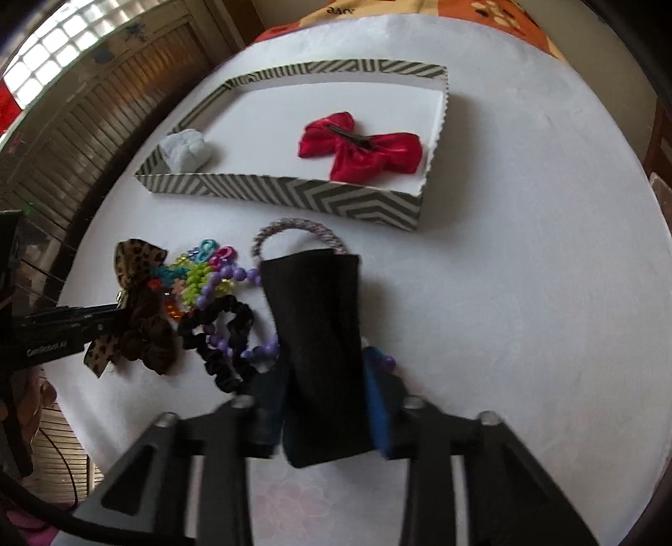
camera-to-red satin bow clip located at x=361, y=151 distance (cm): 17.4
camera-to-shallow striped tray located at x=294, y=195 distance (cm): 16.8
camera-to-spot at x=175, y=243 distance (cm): 21.0
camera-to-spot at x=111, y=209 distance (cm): 29.6
